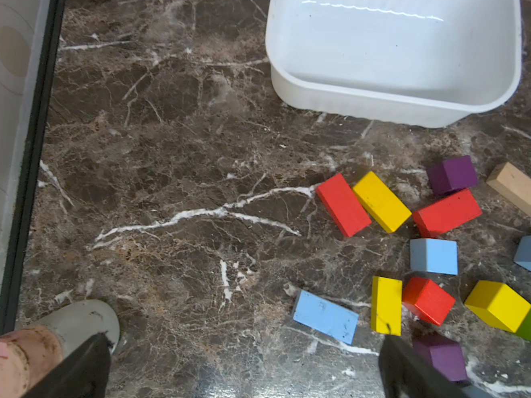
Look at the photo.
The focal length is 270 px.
Expressed in the hand's own frame, the displacement to the white tub at column 393, row 35 is 18.4 centimetres right, 10.4 centimetres up and 31.9 centimetres forward.
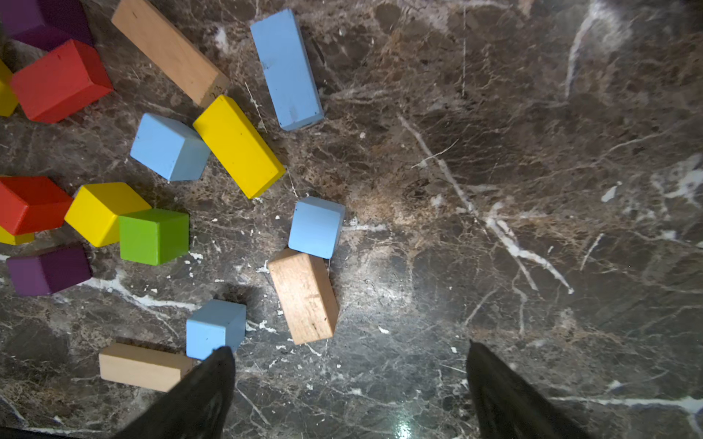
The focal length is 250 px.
Expressed in the hand's own frame, the displacement to the yellow brick at column 235, row 142 is 7.9 centimetres left, 5.6 centimetres up and 10.7 centimetres forward.
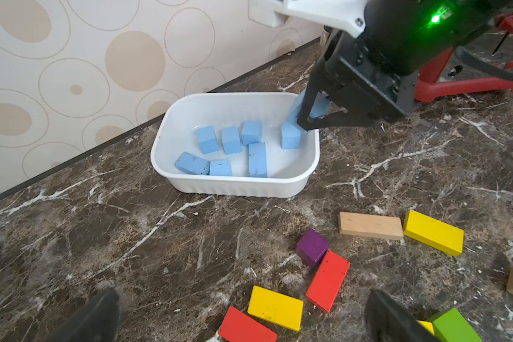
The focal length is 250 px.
Expressed in the hand's own frame, the displacement to the yellow slab at column 273, row 307 is 3.5 centimetres right, 18.0 centimetres down and 12.0 centimetres forward.
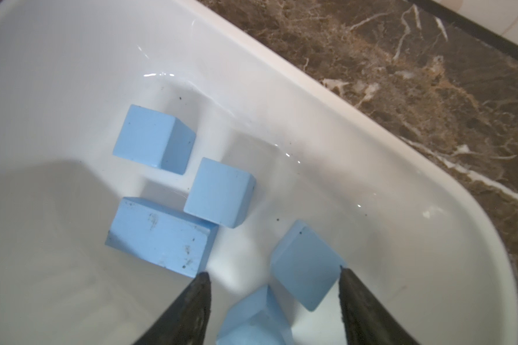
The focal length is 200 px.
Expressed in the hand's own frame, the displacement to the light blue cube at column 156, row 140 is 6.9 centimetres left, 5.2 centimetres up and 4.5 centimetres forward.
